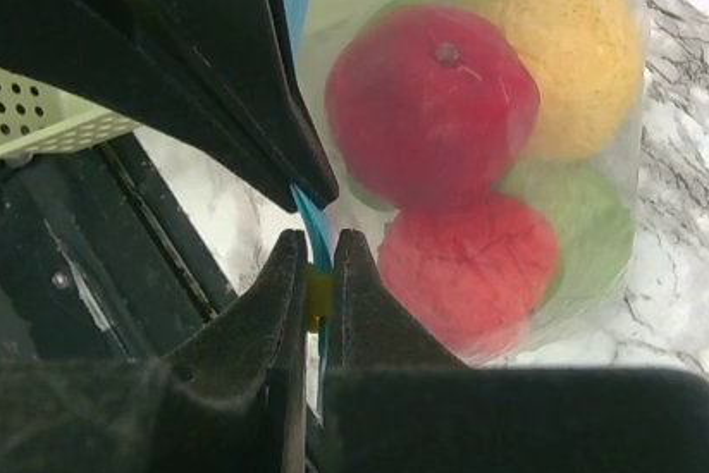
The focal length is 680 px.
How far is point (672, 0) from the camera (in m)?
0.357
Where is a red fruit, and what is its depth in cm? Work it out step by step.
Position in the image: (431, 97)
Edges: (357, 179), (500, 36)
Apparent size = sqrt((500 - 357)**2 + (179 - 36)**2) = 202 px
Real size ~ 6.8 cm
Distance = focal length * real size / apparent size = 680 * 6.8 / 202 = 22.9 cm
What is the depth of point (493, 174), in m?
0.231
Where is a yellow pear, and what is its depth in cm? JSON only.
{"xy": [561, 11], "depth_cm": 24.8}
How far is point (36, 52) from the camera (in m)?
0.097
